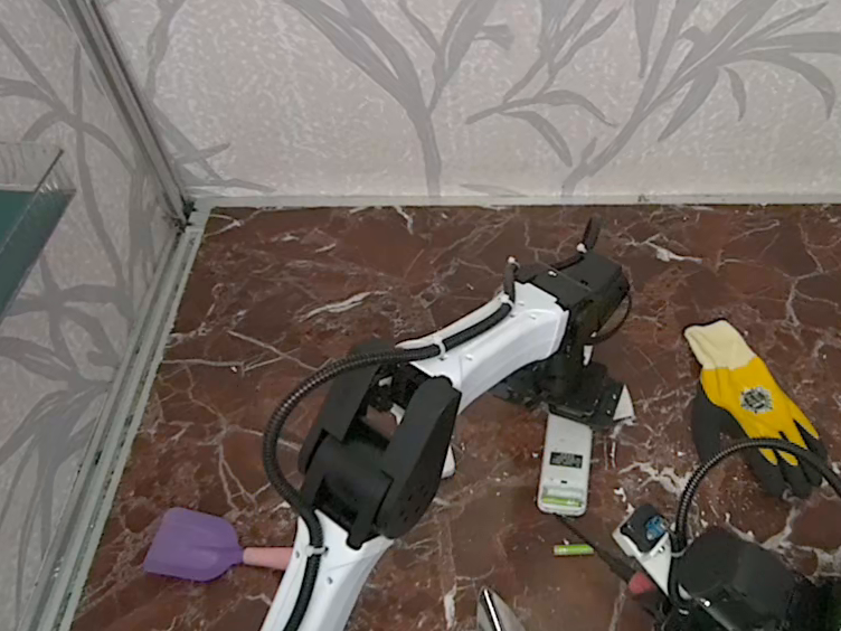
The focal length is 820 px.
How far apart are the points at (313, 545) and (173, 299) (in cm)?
65.3
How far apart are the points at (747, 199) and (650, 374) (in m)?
0.376
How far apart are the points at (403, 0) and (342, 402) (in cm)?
61.1
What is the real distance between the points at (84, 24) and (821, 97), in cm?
96.7
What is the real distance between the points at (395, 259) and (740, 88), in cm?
54.4
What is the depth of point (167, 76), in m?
1.109
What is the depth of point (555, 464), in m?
0.956
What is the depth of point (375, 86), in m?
1.132
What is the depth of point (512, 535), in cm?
92.2
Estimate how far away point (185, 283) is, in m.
1.167
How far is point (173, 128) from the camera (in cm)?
117.8
